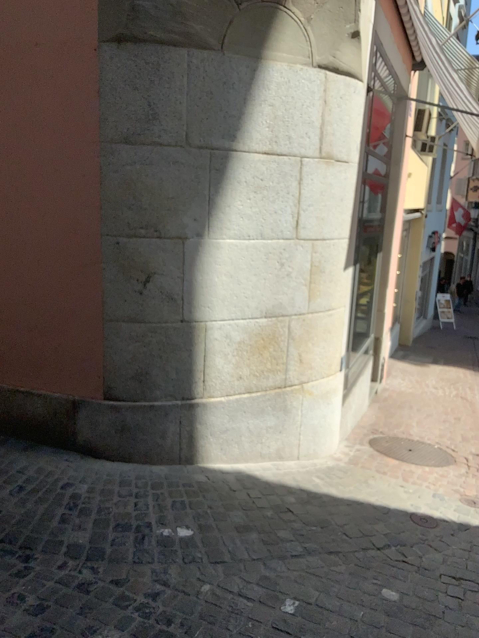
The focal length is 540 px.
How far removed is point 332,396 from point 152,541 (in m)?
1.82

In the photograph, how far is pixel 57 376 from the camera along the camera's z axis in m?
3.38

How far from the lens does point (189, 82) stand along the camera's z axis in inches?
117

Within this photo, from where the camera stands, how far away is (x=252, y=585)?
95.7 inches

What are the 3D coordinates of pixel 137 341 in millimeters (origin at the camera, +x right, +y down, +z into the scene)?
(-622, 146, 3234)

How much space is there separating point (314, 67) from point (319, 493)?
2.62m

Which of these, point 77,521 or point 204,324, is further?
point 204,324

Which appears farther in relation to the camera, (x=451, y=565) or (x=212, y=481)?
(x=212, y=481)

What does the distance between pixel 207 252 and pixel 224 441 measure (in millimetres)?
1258

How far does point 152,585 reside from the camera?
7.82ft

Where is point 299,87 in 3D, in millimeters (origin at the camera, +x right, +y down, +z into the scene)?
(355, -1390, 3246)

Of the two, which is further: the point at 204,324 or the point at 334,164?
the point at 334,164

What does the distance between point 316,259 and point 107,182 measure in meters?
1.44

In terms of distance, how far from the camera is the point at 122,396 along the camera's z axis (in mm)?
3307

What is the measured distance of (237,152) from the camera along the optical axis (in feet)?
10.3

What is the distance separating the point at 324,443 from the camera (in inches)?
159

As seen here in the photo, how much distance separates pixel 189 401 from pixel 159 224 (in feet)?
3.65

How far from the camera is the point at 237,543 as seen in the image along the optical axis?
2723 millimetres

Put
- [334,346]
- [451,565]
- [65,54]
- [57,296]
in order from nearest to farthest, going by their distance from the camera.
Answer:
[451,565], [65,54], [57,296], [334,346]

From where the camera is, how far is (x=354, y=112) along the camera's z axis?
11.6ft

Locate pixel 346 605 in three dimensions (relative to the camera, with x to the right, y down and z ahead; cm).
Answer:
(47, 127, 237)

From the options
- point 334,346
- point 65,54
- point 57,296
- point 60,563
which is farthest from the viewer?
point 334,346

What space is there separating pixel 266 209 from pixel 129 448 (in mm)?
1717
